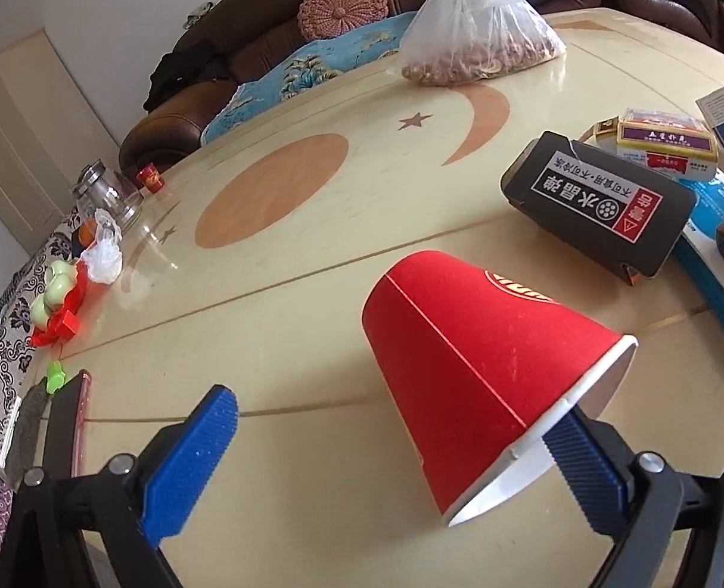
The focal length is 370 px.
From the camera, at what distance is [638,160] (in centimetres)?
14.4

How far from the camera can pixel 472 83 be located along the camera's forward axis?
0.360 meters

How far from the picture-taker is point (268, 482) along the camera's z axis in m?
0.166

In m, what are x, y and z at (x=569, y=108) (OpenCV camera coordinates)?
(0.181, -0.165, 0.256)

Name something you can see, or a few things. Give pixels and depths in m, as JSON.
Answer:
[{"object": "red paper cup", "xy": [471, 367], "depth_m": 0.100}]

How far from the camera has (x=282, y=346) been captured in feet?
0.729

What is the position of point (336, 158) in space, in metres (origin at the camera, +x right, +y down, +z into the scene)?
(-0.028, -0.139, 0.362)

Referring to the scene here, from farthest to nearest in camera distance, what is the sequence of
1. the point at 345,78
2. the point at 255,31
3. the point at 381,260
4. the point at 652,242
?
the point at 255,31 → the point at 345,78 → the point at 381,260 → the point at 652,242

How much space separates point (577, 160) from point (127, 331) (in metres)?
0.425

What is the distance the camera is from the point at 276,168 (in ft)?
1.367

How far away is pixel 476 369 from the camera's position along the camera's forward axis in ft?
0.324

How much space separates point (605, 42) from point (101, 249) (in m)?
0.763

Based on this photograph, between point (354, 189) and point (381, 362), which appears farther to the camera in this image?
point (354, 189)

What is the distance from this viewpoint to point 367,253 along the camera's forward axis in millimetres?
242

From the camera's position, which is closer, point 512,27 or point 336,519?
point 336,519

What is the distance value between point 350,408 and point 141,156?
59.81 inches

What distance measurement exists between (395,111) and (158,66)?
1696mm

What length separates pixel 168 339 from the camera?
0.951ft
